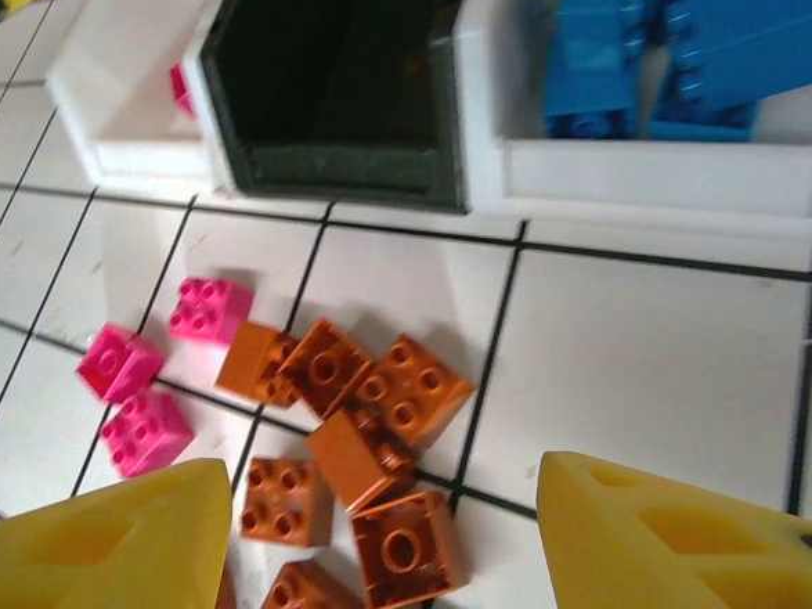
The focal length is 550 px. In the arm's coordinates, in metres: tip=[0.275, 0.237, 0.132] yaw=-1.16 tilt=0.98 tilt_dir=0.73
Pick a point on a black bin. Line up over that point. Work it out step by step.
Black bin: at (342, 173)
Where the gripper would land: (528, 512)
Offset right in the image ≈ -0.052 m
Offset up in the image ≈ 0.134 m
Image right, in the arm's axes = (cos(yaw), sin(yaw)) = (cos(-1.16), sin(-1.16)) = (0.399, -0.917)
Image up, in the arm's axes = (-sin(yaw), cos(yaw)) = (0.917, 0.399)
Move = offset right · image right + offset up · image up = -0.052 · (0.399, -0.917) + 0.134 · (0.917, 0.399) = (0.102, 0.101) m
Target = tip + move = (0.275, 0.237) + (0.102, 0.101) = (0.377, 0.338) m
Distance to move = √(0.102² + 0.101²) = 0.144 m
Lined up before the move (within 0.02 m)? 0.144 ≥ 0.02, so no
